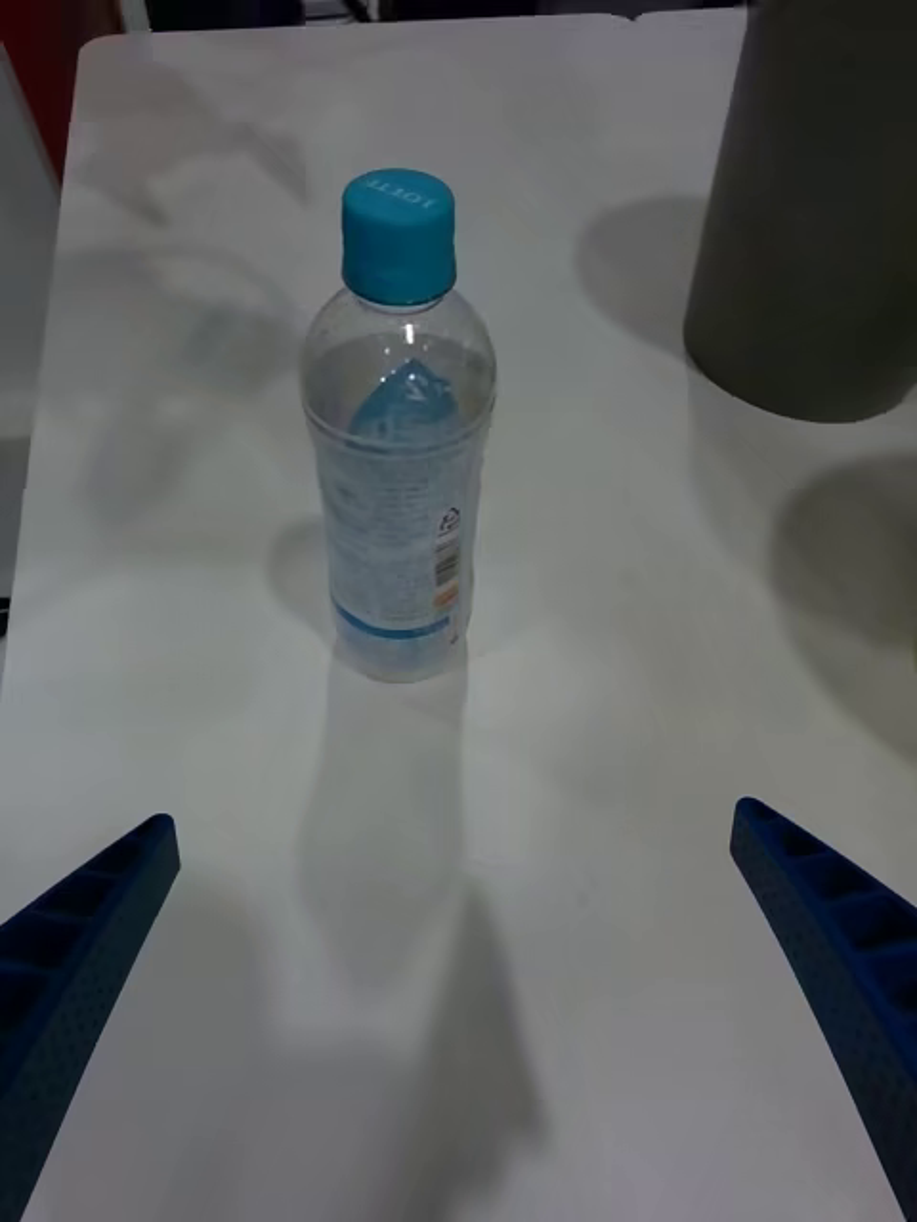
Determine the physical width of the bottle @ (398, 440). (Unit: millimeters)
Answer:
59 millimeters.
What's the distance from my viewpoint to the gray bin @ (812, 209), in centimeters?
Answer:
37.5 centimeters.
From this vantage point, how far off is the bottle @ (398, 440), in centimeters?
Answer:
23.1 centimeters.
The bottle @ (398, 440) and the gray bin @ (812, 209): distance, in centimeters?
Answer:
28.9 centimeters.
